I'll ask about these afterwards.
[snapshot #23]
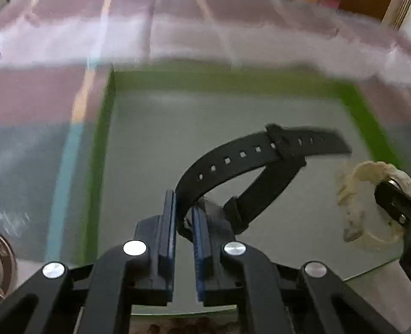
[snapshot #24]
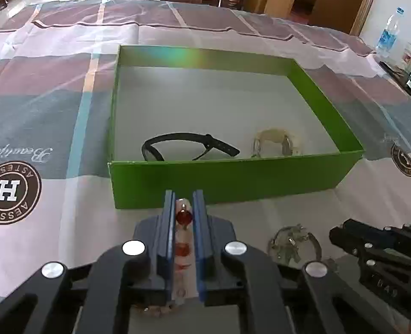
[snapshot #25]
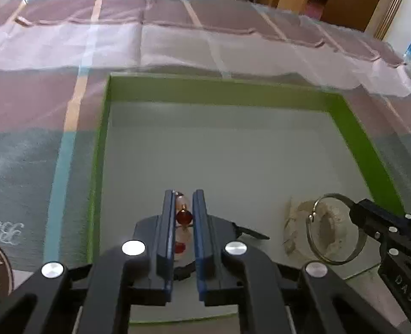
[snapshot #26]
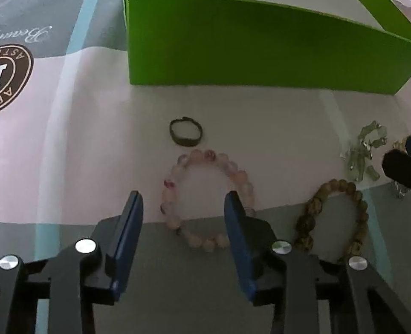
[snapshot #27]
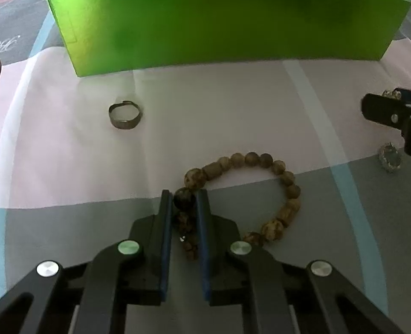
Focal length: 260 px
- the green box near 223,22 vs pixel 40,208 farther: The green box near 223,22
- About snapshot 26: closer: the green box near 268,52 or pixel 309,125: The green box near 268,52
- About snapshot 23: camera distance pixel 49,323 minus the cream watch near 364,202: -11.6 cm
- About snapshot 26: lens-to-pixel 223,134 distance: 16.9 cm
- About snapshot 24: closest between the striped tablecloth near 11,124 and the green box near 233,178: The green box
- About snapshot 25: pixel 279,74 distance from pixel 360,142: 20.4 cm
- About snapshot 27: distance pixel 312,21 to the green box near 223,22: 6.7 cm
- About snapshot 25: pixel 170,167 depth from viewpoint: 26.2 cm
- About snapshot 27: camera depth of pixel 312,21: 15.4 cm
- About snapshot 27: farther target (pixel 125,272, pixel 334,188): Pixel 334,188
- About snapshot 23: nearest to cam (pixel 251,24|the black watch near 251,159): The black watch near 251,159
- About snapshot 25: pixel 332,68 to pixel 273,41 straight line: 14.3 cm
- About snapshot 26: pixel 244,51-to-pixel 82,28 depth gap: 3.3 cm
